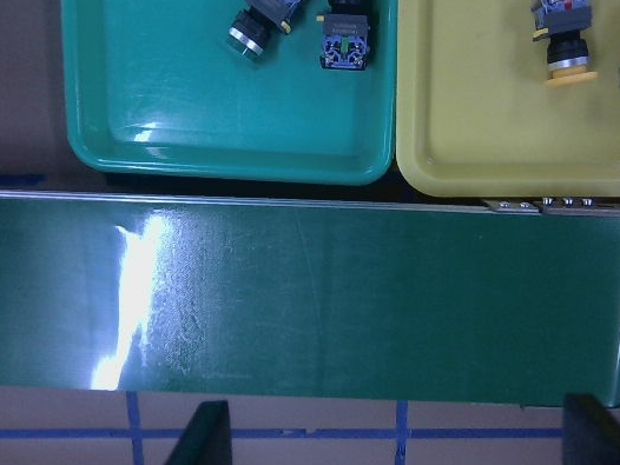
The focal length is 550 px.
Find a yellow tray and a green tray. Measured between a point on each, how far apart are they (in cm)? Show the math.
Yellow tray: pixel (482, 126), depth ≈ 44.2 cm
Green tray: pixel (163, 100), depth ≈ 43.9 cm
Offset across the image ≈ 25.7 cm
Depth offset = 44.2 - 43.9 = 0.3 cm
Straight-line distance = √(offset across the image² + depth offset²) = √(25.7² + 0.3²) = 25.7 cm
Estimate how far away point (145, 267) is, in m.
0.40
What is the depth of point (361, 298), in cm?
40.1
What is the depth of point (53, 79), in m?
0.44
